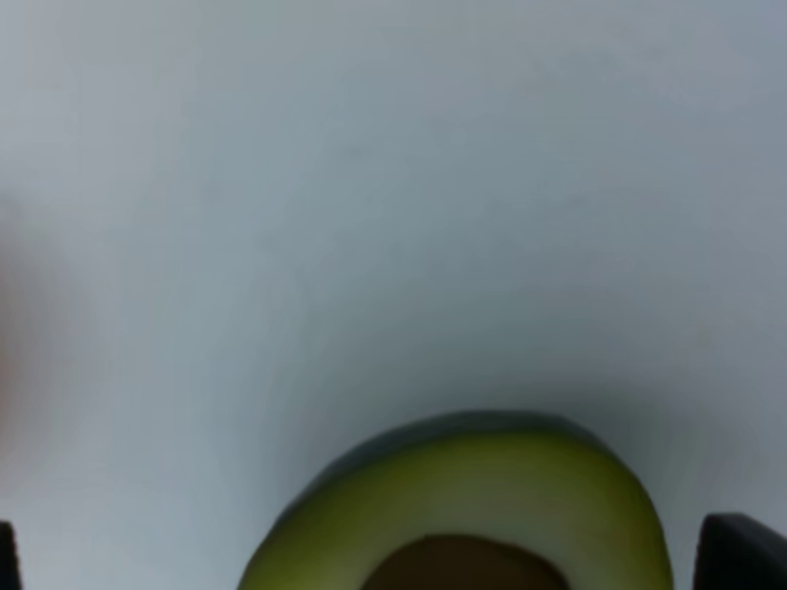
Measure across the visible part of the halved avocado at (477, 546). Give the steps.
Physical size ≈ 6.8 cm
Opposite edges: (261, 546), (664, 546)
Size in the image = 664 - 261 = 403 px
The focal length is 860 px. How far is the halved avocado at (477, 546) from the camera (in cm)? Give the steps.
Depth = focal length × physical size / size in the image = 860 × 6.8 / 403 = 14.5 cm
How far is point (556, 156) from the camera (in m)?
0.173
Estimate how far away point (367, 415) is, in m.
0.182
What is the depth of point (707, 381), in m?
0.172
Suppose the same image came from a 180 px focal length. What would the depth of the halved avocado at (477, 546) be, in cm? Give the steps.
Depth = focal length × physical size / size in the image = 180 × 6.8 / 403 = 3.0 cm
